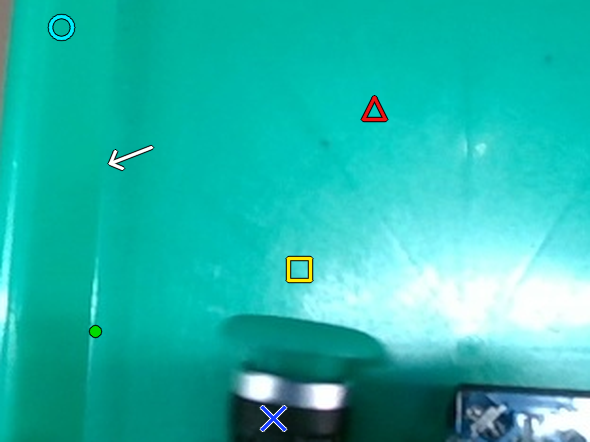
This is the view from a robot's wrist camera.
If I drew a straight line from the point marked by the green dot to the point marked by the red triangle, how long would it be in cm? Approximately 10 cm.
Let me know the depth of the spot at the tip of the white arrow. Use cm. Approximately 22 cm.
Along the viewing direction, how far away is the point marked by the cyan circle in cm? Approximately 21 cm.
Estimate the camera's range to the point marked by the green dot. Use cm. Approximately 21 cm.
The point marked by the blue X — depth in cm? Approximately 17 cm.
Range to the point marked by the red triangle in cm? Approximately 21 cm.
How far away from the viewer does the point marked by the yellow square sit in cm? Approximately 20 cm.
